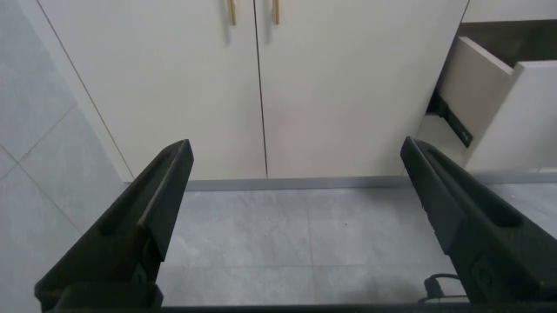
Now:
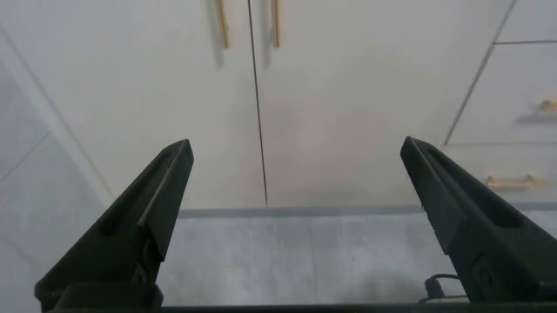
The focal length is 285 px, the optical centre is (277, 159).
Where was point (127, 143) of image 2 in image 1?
[143, 114]
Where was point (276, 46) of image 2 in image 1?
[276, 23]
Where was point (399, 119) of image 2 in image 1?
[383, 92]
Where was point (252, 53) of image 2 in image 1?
[255, 31]
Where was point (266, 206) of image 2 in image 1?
[267, 177]
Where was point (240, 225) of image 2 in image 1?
[242, 198]
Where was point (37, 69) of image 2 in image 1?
[70, 44]
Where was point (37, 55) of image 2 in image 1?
[71, 32]
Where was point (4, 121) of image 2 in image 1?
[42, 89]
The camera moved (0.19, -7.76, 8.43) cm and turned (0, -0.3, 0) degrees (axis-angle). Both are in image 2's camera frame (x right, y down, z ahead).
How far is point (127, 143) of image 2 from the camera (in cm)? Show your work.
Same point in image 1: (143, 114)
Lens distortion: small
With the camera's turn undone = (143, 114) rotated by (0, 0.3, 0) degrees = (145, 114)
Shift in y = 114 - 143 = -29 px
Pixels from centre = 114 - 159 = -45 px
Depth = (focal length * move down - pixels from centre * move ahead) / shift = (285 * (-7.76) - (-45) * 8.43) / (-29) = (-2211.6 - (-379.35)) / (-29) = -1832.25 / (-29) = 63.2 cm
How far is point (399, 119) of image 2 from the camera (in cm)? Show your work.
Same point in image 1: (383, 92)
Lens distortion: small
With the camera's turn undone = (383, 92) rotated by (0, 0.3, 0) degrees = (385, 92)
Shift in y = 92 - 119 = -27 px
Pixels from centre = 92 - 159 = -67 px
Depth = (focal length * move down - pixels from centre * move ahead) / shift = (285 * (-7.76) - (-67) * 8.43) / (-27) = (-2211.6 - (-564.81)) / (-27) = -1646.79 / (-27) = 61.0 cm
